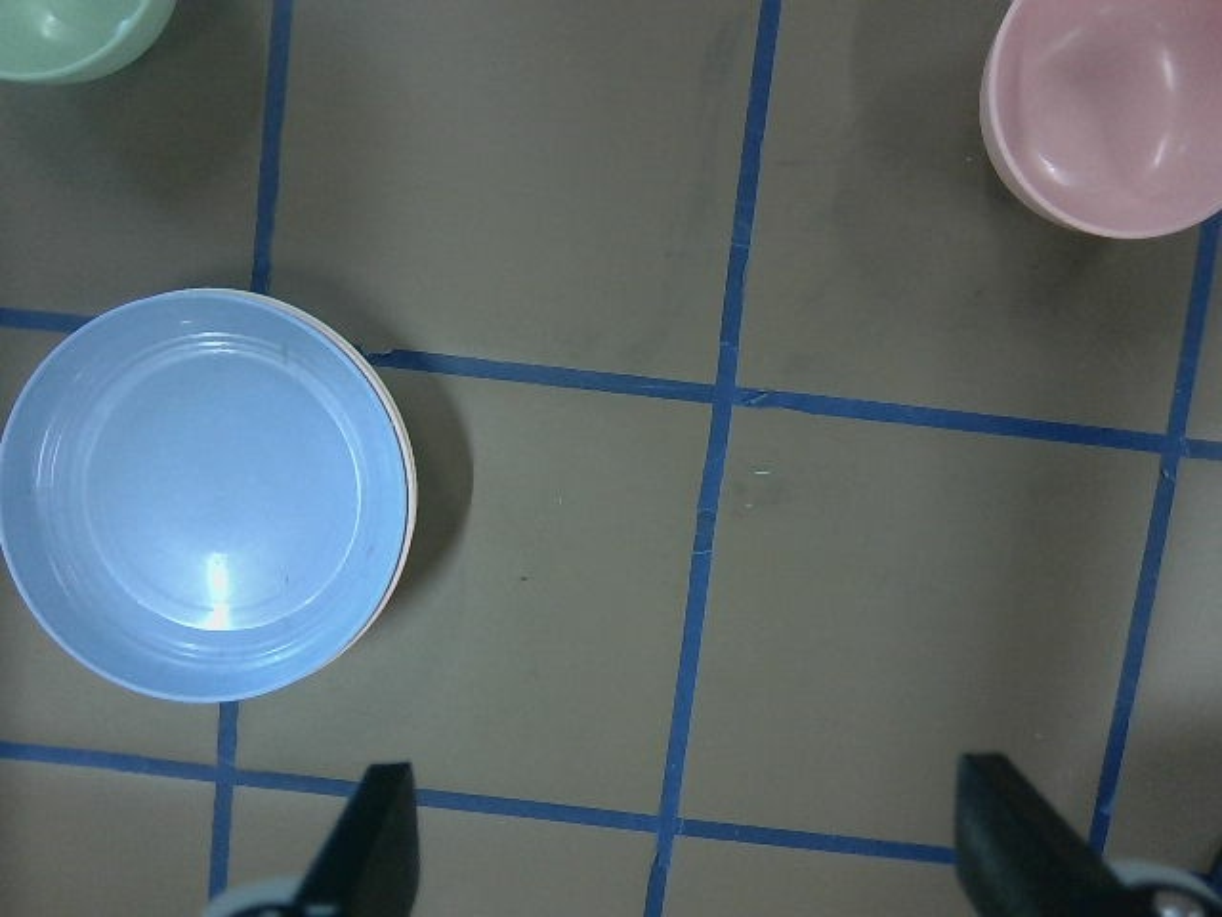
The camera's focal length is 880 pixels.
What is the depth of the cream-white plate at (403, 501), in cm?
44.3
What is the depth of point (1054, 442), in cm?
46.9
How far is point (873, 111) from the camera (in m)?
0.45
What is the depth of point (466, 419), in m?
0.47
